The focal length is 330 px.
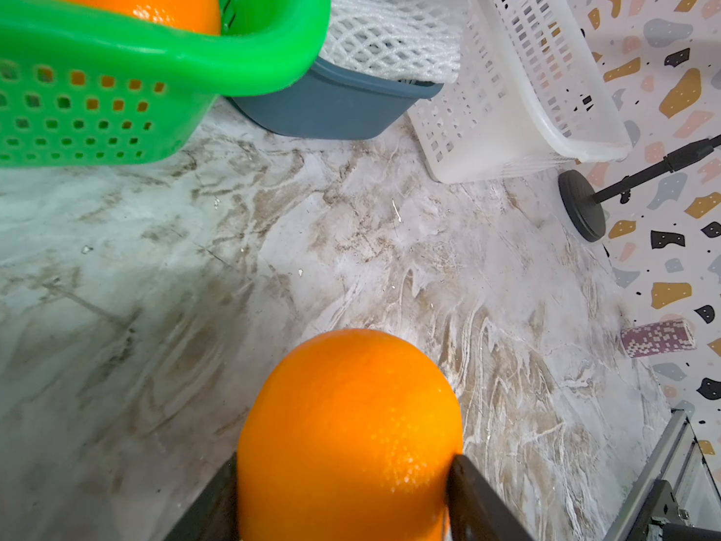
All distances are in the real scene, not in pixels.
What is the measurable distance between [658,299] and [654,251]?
0.244 ft

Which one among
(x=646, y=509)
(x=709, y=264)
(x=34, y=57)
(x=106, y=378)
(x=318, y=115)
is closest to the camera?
(x=34, y=57)

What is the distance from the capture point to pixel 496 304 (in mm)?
314

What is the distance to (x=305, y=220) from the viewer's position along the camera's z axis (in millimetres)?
207

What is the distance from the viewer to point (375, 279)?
0.228 m

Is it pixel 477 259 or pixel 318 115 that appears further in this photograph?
pixel 477 259

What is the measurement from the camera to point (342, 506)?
2.70 inches

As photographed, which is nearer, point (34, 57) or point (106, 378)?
point (34, 57)

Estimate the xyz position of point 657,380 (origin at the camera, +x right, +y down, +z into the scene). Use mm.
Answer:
(500, 176, 576)

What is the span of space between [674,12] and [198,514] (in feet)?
2.660

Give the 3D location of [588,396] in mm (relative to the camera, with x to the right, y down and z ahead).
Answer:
(250, 131, 371)

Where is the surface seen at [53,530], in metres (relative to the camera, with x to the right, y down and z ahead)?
(-0.104, 0.082, 0.100)

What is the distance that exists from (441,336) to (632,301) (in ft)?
1.743

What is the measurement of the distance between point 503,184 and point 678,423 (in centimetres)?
45.9

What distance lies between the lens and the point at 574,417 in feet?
1.110

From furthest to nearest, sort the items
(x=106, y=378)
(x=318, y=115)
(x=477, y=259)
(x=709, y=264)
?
(x=709, y=264) > (x=477, y=259) > (x=318, y=115) > (x=106, y=378)

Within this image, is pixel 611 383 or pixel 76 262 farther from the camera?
pixel 611 383

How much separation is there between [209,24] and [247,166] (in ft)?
0.241

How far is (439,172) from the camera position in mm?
299

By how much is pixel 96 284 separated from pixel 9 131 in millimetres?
56

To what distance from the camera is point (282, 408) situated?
77 mm

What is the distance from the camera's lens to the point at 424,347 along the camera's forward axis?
0.777ft

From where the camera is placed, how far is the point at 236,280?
16.8cm
